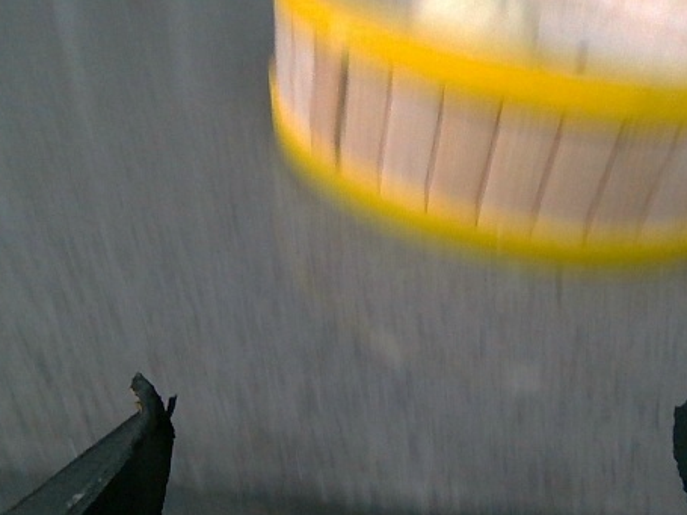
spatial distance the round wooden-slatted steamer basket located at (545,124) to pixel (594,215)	0.036 meters.
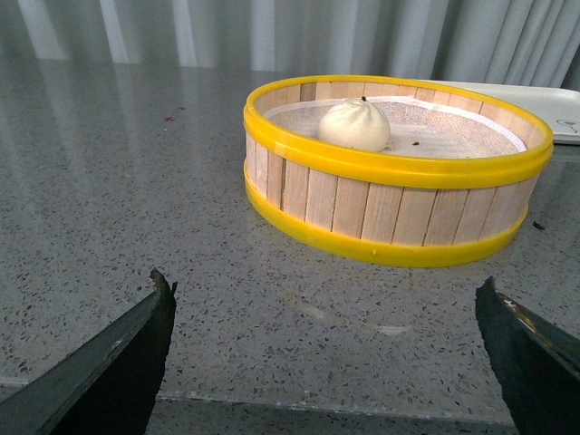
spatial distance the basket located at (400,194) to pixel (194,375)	0.133 meters.
